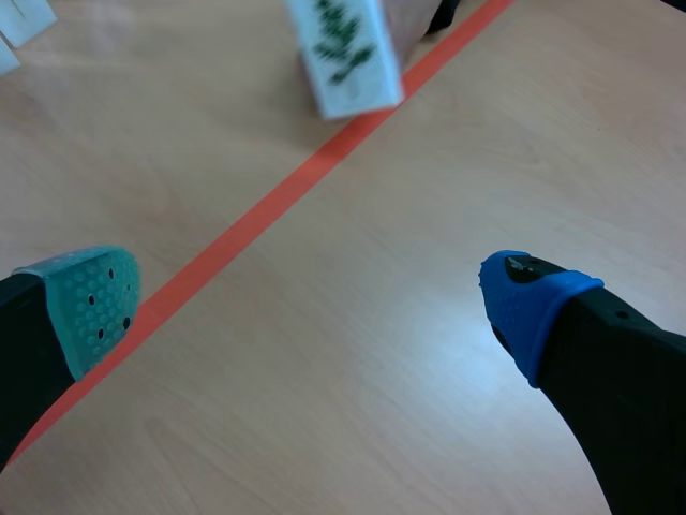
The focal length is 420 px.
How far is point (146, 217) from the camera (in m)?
0.306
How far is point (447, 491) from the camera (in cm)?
24.3
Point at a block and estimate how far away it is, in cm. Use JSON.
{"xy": [345, 53], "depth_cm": 28.3}
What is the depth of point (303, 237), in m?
0.306
